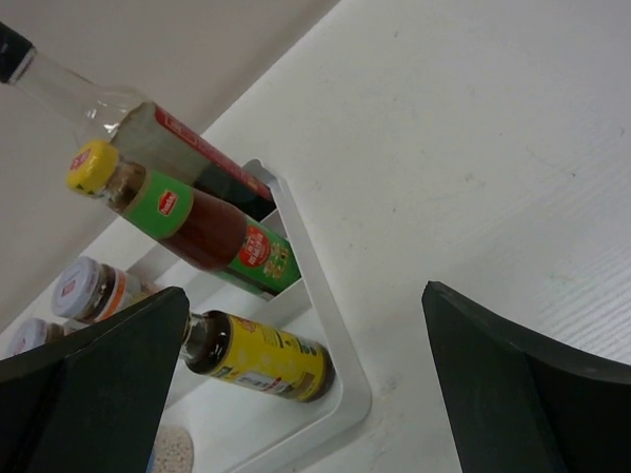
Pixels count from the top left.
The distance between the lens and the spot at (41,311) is 67.6 cm.
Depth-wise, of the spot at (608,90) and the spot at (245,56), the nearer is the spot at (608,90).
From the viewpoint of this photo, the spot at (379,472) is 25.2 cm away.
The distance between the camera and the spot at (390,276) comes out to 30.7 cm.
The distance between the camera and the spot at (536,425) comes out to 7.2 cm.
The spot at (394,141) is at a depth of 36.1 cm.
